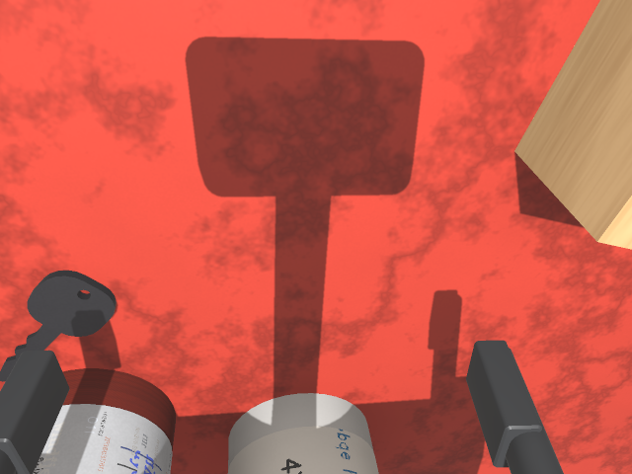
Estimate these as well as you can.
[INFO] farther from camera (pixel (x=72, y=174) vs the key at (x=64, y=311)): The key at (x=64, y=311)
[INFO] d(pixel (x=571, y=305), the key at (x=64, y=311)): 18 centimetres
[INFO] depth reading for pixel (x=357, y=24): 13 centimetres
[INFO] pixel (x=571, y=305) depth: 20 centimetres
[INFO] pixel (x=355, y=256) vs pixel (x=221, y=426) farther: Pixel (x=221, y=426)
